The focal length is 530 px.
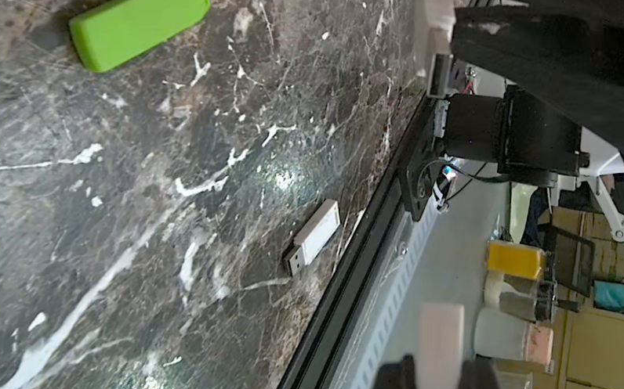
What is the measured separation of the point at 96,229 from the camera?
0.718 ft

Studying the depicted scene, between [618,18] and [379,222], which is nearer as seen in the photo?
[618,18]

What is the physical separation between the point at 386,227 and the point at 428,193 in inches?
2.85

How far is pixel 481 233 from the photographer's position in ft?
2.542

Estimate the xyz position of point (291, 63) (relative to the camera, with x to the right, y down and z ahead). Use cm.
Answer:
(-1.1, -7.0, 30.1)

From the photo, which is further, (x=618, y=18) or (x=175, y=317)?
(x=175, y=317)

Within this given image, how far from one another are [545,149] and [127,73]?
366 millimetres

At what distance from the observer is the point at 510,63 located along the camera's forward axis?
0.149 meters

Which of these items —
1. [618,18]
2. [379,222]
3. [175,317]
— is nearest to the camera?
[618,18]

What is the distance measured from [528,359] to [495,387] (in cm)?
77.7

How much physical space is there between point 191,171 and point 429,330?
0.175m

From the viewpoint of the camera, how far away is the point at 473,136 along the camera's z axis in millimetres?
496

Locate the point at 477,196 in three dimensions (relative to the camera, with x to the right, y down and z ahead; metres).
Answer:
(0.236, 0.005, 0.733)

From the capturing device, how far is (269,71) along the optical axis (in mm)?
285

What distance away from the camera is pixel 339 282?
0.396 meters

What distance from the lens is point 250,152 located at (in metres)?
0.284

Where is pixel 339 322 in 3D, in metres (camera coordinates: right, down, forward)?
(0.023, 0.083, 0.404)

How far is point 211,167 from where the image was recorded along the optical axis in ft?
0.861

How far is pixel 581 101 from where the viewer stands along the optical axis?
0.142 metres

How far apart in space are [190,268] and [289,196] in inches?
3.02

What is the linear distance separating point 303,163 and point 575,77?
0.676 feet

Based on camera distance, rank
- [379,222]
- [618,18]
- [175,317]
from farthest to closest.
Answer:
[379,222] > [175,317] > [618,18]
